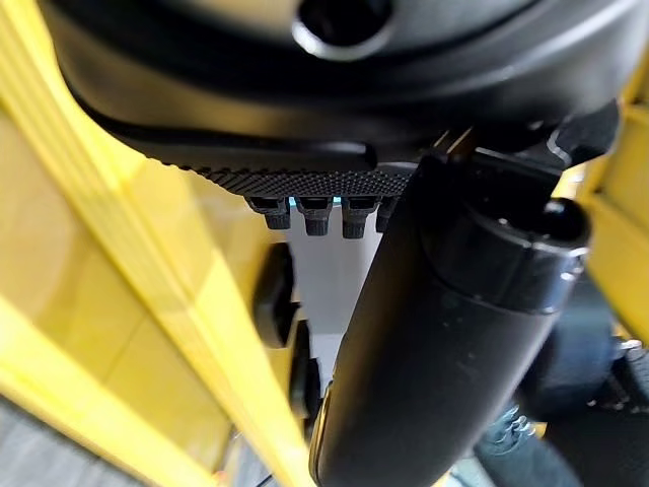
Question: What's the distance from my viewpoint to point x=266, y=109?
Answer: 0.049 m

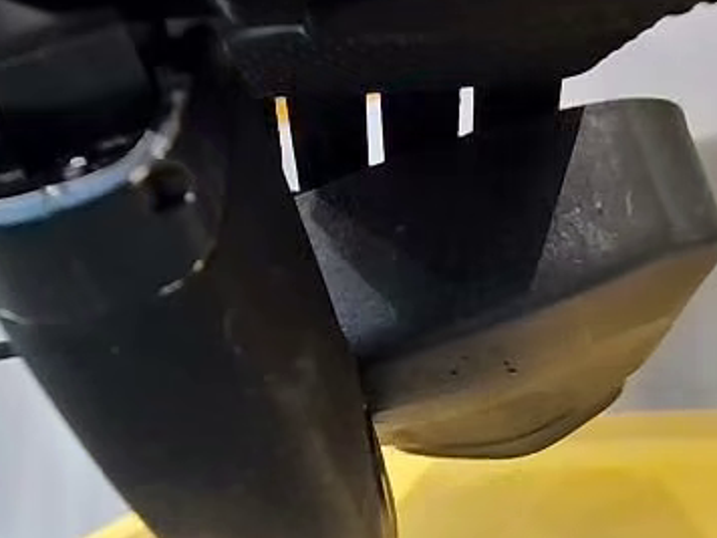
Question: What's the distance from my viewpoint to point x=373, y=500?
Answer: 0.082 m

